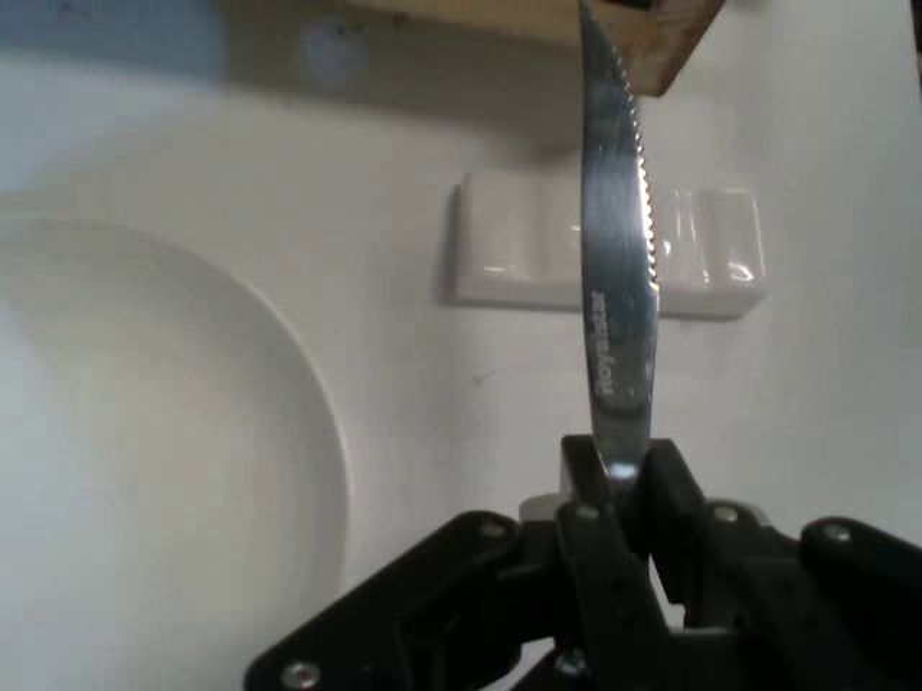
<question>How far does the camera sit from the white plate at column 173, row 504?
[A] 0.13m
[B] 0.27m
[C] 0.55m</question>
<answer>B</answer>
